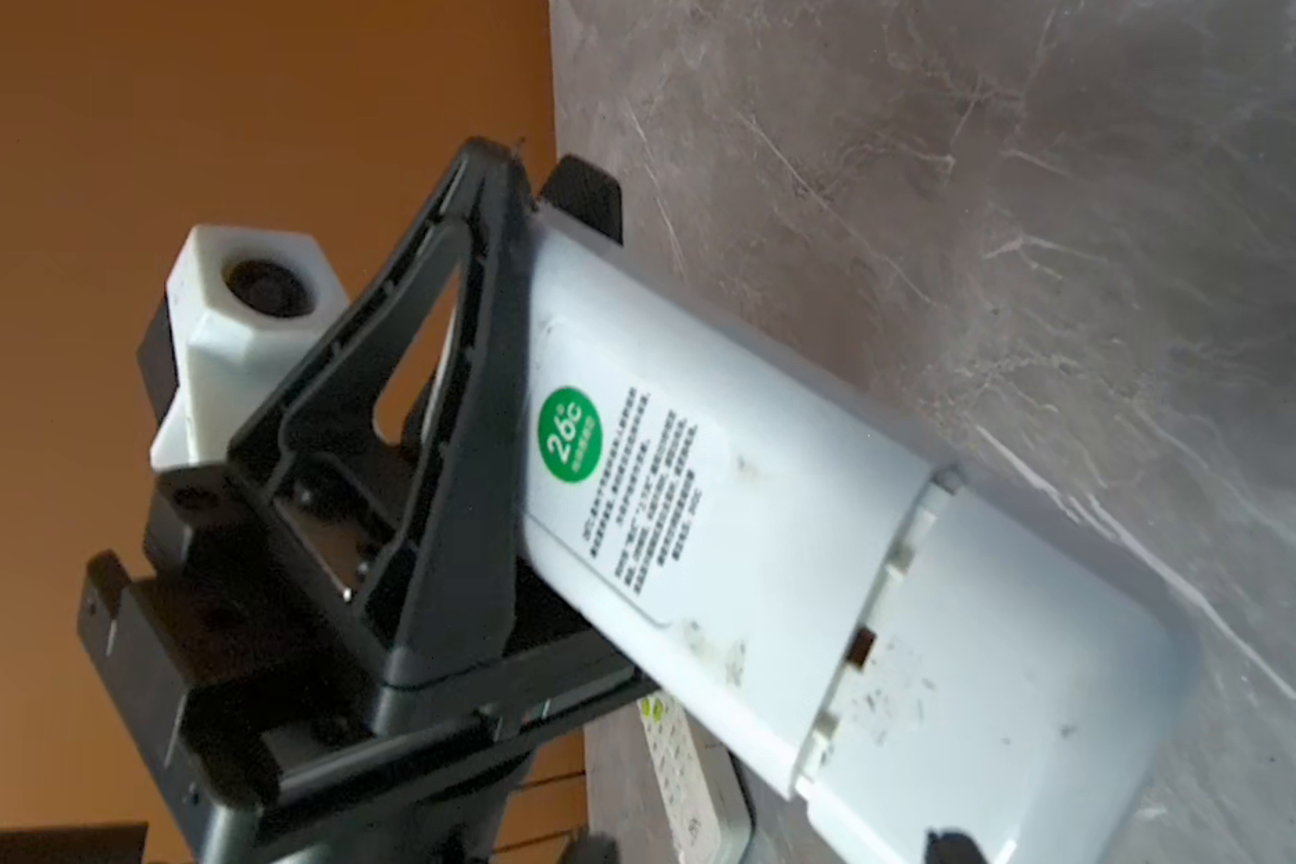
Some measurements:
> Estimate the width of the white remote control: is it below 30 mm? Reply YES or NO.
NO
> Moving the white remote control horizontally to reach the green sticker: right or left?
left
